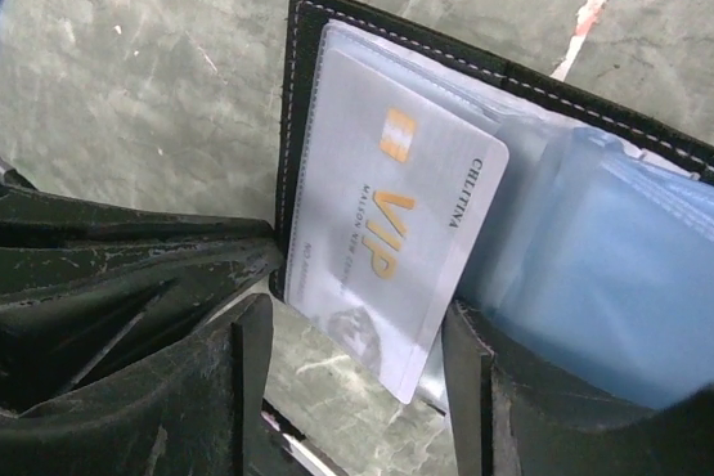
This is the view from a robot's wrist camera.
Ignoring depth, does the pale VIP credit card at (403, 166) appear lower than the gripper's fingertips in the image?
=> no
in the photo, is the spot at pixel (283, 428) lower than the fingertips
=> yes
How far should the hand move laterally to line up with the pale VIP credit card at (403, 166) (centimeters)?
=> right: 1.2
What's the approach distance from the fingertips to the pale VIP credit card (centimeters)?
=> 1.6
